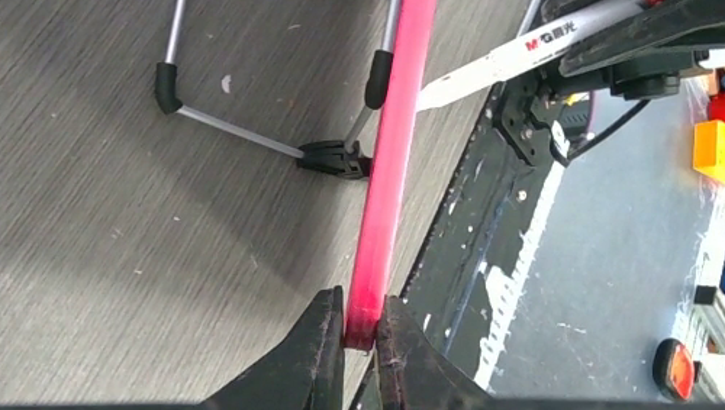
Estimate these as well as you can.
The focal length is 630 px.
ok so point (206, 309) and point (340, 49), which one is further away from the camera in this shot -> point (340, 49)
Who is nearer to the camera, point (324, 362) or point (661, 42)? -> point (324, 362)
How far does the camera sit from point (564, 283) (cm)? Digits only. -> 61.2
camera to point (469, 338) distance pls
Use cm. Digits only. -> 50.4
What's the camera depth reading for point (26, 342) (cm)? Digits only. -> 28.2
